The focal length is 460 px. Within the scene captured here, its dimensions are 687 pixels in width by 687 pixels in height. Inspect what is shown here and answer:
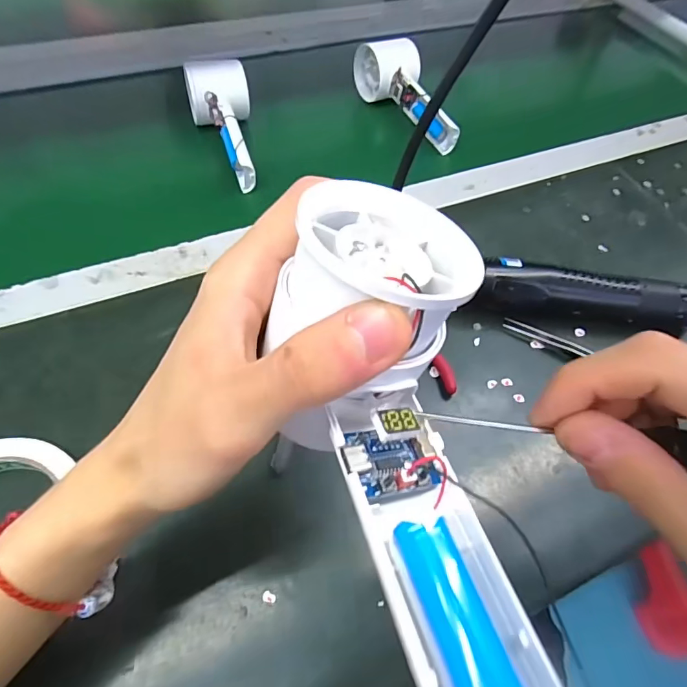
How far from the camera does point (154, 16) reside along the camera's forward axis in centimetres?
119.9

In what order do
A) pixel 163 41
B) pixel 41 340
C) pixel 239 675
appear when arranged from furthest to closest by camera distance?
1. pixel 163 41
2. pixel 41 340
3. pixel 239 675

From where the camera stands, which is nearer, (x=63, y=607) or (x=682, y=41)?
(x=63, y=607)

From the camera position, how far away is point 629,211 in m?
0.450

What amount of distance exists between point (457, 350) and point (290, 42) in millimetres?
470

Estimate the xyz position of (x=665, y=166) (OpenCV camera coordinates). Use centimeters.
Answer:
(34.2, -18.8, 48.8)

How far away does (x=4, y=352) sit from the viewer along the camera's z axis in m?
0.313

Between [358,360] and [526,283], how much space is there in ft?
0.882

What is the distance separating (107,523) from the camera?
15.2cm

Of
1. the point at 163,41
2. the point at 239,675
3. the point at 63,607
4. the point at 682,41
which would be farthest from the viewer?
the point at 682,41

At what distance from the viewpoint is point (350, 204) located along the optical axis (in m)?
0.154

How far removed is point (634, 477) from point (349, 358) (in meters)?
0.098

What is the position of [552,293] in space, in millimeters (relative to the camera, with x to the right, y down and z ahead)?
(158, -38, 347)

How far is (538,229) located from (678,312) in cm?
13.6

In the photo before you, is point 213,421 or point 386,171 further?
point 386,171

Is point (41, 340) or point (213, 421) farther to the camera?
point (41, 340)

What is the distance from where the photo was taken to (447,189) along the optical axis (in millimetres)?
454

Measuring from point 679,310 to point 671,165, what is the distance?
0.754 ft

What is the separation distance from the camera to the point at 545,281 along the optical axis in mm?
349

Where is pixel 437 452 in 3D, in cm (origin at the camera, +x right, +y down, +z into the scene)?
(3.0, 3.4, 14.5)

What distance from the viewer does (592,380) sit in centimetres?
14.0

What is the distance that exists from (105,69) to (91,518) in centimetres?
61.0

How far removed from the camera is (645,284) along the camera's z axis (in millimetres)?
354
